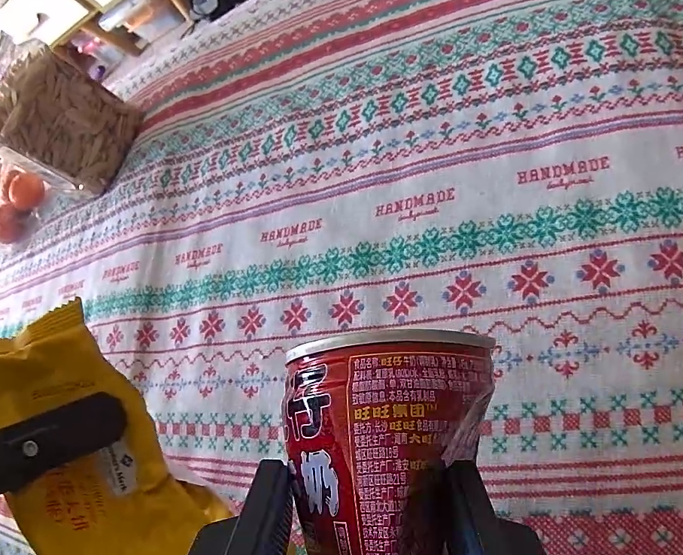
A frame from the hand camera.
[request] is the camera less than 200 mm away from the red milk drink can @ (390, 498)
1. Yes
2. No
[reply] 1
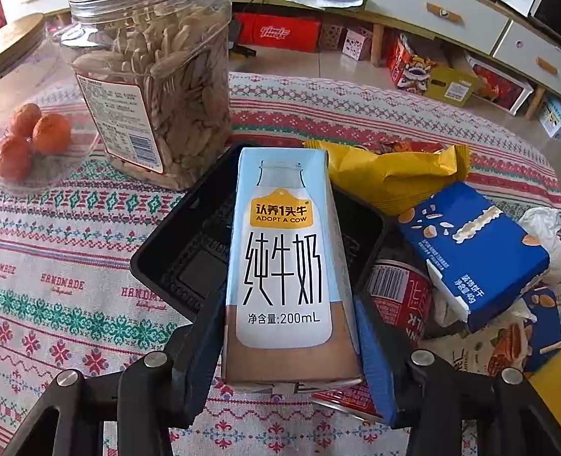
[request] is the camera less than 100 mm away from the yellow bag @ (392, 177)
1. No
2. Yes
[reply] 1
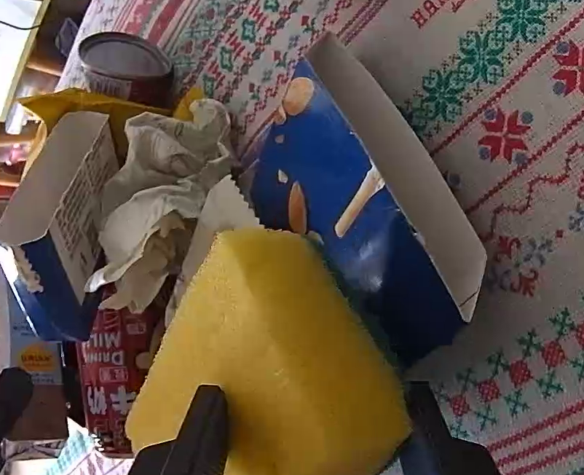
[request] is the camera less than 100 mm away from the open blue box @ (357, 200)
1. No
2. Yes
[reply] 1
